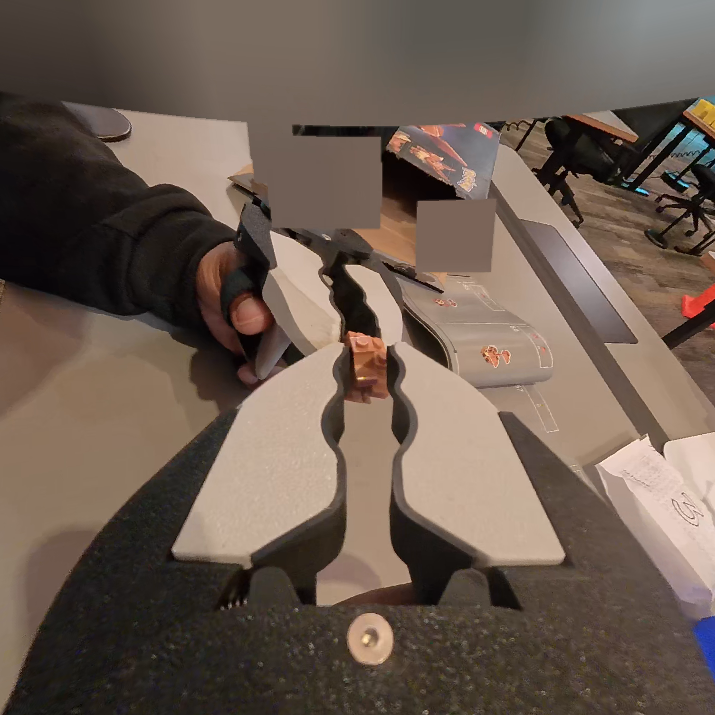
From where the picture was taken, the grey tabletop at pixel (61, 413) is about 0.24 metres away.
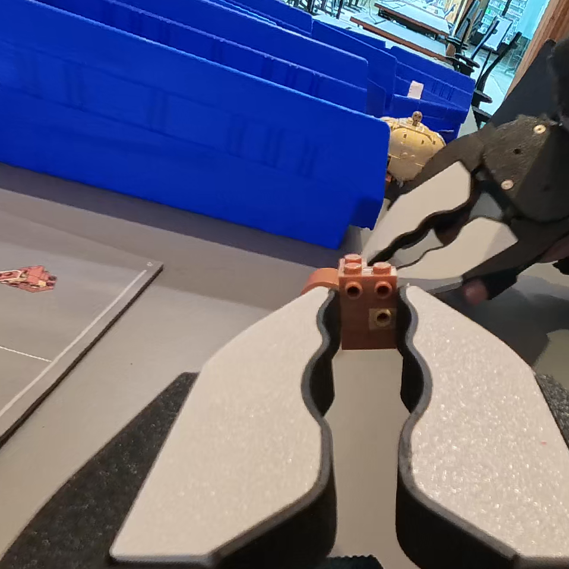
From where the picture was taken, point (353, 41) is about 0.83 metres away.
